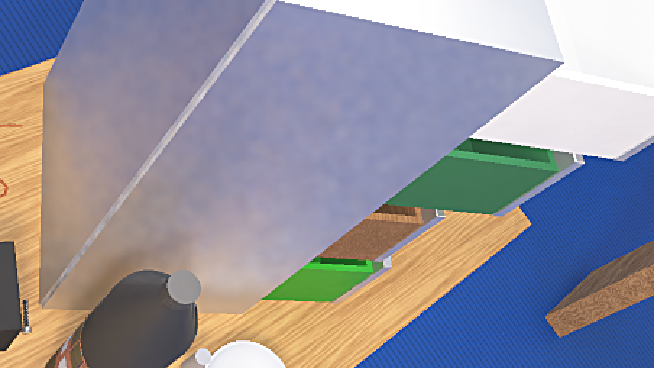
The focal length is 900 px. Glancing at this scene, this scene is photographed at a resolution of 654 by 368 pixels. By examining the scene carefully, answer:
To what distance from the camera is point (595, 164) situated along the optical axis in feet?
8.488

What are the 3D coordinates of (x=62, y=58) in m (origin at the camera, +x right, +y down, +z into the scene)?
(-0.312, -0.148, 1.058)

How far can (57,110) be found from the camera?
41.45 inches

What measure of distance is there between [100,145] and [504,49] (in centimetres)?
41.6

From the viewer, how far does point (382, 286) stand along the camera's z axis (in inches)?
49.71

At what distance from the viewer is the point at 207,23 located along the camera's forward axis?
0.650 meters

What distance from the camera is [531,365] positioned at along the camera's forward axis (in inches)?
84.36

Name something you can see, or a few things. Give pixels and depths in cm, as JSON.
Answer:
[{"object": "bottle", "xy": [123, 344], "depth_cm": 79.7}]

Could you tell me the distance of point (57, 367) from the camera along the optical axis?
36.68 inches

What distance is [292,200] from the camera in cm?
84.2

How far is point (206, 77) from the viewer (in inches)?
25.23

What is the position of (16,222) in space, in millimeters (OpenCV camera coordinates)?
(-357, 43, 1047)
